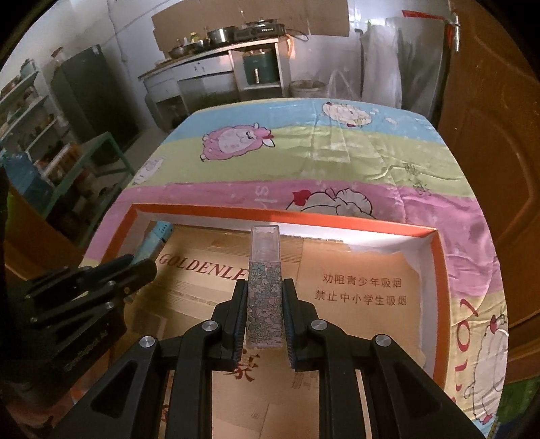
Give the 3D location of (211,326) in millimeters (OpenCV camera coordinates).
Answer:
(-22, 37, 74)

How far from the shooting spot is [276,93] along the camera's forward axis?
1.29 metres

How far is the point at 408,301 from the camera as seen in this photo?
125 mm

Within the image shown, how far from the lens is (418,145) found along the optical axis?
0.24 meters

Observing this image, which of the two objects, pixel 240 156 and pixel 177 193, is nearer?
pixel 177 193

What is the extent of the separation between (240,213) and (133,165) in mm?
2055

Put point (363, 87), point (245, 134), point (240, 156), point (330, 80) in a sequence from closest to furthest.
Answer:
point (240, 156)
point (245, 134)
point (330, 80)
point (363, 87)

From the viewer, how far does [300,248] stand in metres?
0.17

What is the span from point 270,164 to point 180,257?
149 millimetres

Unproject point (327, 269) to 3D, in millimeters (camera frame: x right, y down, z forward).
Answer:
(48, 30, 155)

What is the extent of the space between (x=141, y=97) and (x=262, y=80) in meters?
1.63

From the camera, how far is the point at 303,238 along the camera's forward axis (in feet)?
0.57

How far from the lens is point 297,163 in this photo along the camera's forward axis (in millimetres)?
237

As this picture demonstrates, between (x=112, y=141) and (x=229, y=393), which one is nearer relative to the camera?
(x=229, y=393)

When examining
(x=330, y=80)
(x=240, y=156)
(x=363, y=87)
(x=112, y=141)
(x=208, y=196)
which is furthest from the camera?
(x=112, y=141)

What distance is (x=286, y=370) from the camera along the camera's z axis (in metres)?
0.12

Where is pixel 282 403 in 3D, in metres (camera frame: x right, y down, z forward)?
(0.011, 0.114, 0.103)

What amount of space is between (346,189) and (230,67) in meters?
1.48

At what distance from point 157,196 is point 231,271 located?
16.4 cm

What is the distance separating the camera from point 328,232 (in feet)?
0.52

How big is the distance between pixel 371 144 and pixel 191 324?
0.979 feet

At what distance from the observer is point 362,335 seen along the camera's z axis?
12.1 centimetres

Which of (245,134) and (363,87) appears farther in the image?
(363,87)
